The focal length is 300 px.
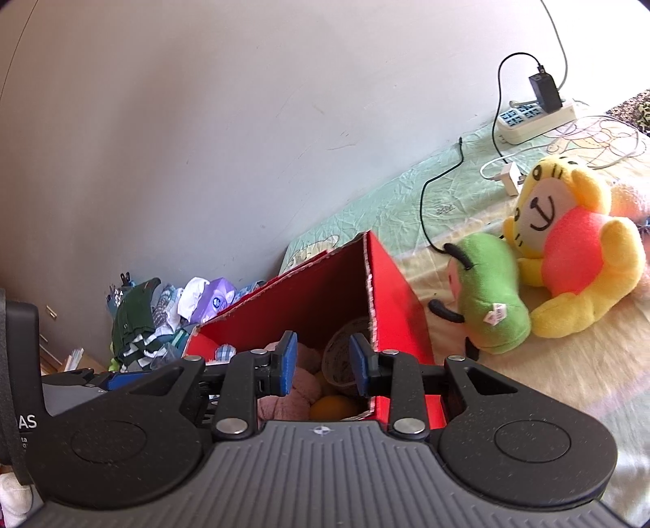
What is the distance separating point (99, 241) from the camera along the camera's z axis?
82.9cm

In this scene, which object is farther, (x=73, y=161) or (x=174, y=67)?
(x=73, y=161)

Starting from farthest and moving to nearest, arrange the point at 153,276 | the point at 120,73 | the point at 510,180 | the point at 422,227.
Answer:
the point at 153,276
the point at 120,73
the point at 422,227
the point at 510,180

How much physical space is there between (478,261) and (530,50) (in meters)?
0.593

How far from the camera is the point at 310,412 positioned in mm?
259

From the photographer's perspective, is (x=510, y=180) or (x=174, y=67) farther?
(x=174, y=67)

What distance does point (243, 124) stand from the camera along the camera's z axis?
0.601m

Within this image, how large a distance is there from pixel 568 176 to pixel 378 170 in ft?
1.571

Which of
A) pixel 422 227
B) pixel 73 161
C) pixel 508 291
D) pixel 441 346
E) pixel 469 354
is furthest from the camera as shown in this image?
pixel 73 161

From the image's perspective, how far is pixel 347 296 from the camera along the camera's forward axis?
33.5cm

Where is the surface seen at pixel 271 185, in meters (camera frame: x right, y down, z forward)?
(-0.120, -0.184, 0.689)

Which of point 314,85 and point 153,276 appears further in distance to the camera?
point 153,276

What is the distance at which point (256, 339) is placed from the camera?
15.69 inches

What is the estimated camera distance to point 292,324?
1.219 ft

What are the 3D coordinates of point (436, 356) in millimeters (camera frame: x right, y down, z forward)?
(116, 94, 287)

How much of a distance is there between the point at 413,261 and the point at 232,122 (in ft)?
1.590

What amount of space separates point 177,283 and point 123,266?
0.225 meters

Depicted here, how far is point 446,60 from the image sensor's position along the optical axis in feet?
1.569

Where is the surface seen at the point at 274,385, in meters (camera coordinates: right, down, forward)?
(-0.017, 0.042, 0.098)

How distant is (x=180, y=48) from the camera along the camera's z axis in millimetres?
485

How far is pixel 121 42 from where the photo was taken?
455 millimetres

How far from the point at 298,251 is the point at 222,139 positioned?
314 millimetres

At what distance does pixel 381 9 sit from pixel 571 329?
608 mm
